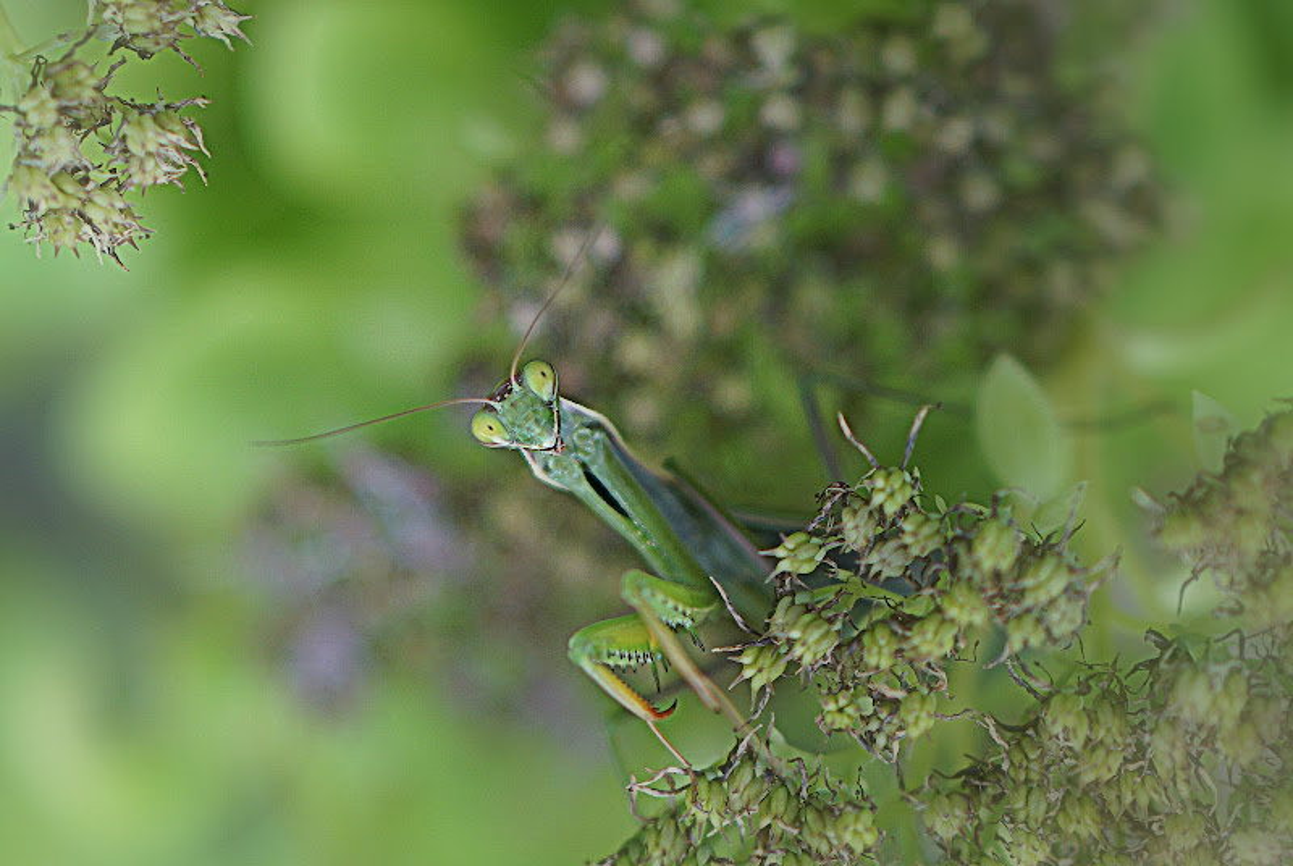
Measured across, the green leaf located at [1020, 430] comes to 0.6 cm.
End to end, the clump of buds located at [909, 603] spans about 2.4 cm.
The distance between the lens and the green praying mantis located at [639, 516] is 10.0 cm.
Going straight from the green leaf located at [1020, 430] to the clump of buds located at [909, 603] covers 2.0 cm.
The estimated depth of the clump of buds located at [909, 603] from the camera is 7.9 cm.
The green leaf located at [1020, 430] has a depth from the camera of 9.2 cm.
